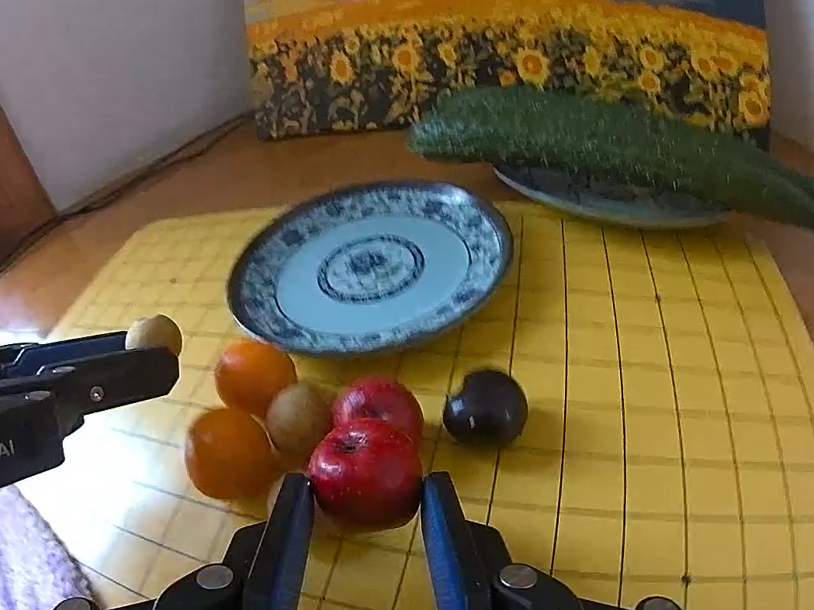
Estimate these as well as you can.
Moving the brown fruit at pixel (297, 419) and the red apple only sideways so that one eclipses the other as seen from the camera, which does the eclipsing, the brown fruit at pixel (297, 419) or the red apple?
The red apple
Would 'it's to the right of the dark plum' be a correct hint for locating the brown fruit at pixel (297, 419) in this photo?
No
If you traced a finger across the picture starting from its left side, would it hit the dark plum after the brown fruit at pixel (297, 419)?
Yes
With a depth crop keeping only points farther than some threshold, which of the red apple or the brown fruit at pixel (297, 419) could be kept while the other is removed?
The brown fruit
